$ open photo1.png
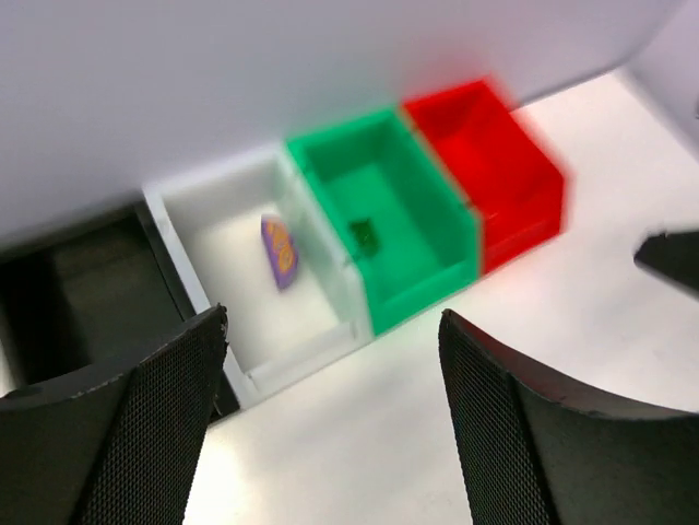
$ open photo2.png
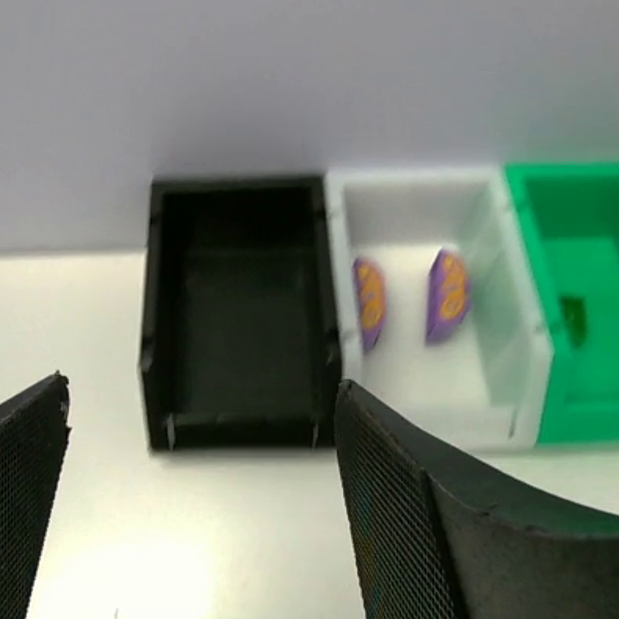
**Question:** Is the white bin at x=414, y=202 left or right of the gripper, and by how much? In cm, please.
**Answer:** right: 13.9

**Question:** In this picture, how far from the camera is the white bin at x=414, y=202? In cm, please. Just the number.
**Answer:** 43.9

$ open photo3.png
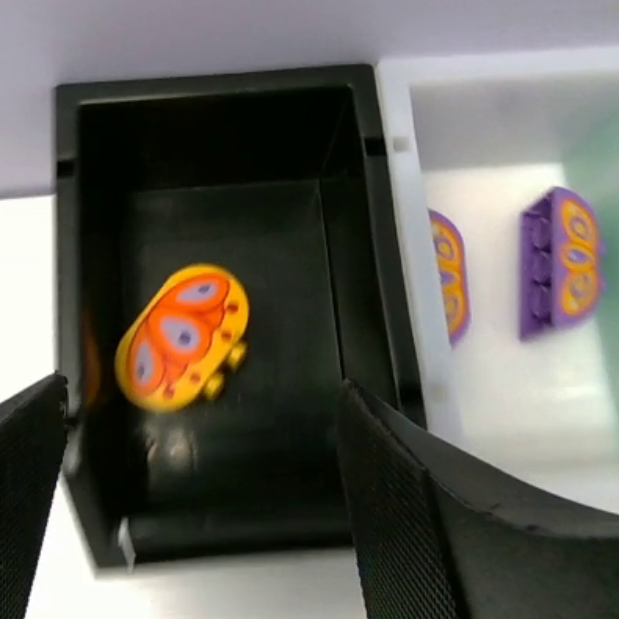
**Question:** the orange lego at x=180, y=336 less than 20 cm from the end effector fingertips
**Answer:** Yes.

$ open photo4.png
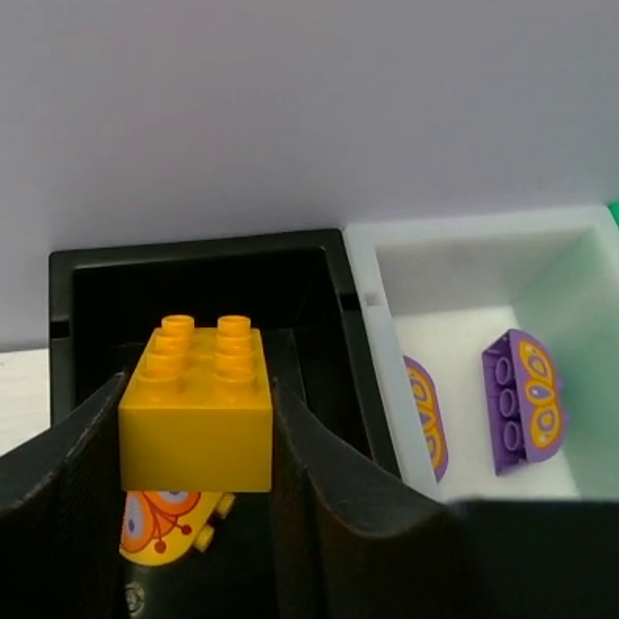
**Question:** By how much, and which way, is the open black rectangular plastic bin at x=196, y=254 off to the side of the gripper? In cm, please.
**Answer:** left: 0.6

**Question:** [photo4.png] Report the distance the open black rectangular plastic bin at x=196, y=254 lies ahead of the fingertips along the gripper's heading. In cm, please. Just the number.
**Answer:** 9.6

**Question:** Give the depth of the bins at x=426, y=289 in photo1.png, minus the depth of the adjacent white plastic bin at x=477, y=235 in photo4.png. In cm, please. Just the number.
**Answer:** 11.7

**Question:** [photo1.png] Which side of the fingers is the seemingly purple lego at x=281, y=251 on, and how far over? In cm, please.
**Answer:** left: 5.6

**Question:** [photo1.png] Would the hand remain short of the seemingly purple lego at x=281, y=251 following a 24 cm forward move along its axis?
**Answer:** No.

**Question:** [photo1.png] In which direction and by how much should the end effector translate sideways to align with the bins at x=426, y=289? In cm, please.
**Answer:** right: 7.4

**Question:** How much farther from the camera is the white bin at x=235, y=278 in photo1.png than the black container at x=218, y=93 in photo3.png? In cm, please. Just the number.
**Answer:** 17.3

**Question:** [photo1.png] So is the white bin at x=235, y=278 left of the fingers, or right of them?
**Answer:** left

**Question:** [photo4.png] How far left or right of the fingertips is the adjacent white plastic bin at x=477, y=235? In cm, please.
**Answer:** right: 11.3

